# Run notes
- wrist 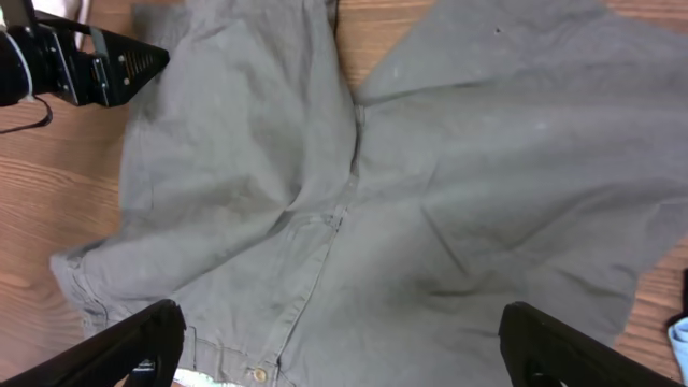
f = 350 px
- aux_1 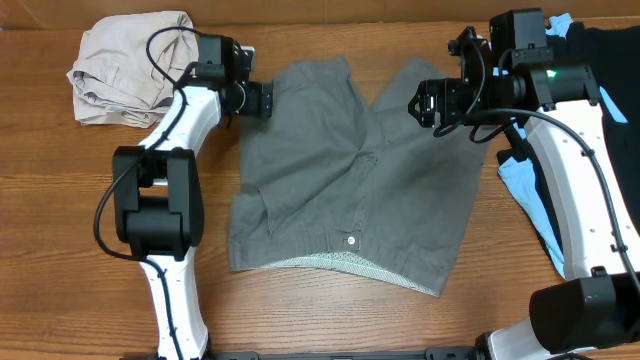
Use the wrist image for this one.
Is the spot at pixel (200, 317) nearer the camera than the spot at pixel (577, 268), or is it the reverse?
the spot at pixel (577, 268)
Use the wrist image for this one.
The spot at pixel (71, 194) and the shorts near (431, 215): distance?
464 millimeters
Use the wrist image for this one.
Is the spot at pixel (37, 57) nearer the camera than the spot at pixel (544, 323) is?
no
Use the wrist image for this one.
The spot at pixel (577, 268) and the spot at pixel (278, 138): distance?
292 millimeters
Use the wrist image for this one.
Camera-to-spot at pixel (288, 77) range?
361 millimeters
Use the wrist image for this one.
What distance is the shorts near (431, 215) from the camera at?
312 millimeters
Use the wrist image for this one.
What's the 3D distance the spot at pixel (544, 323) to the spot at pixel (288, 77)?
336 millimeters
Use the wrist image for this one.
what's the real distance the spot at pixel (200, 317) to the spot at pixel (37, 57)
289 millimeters
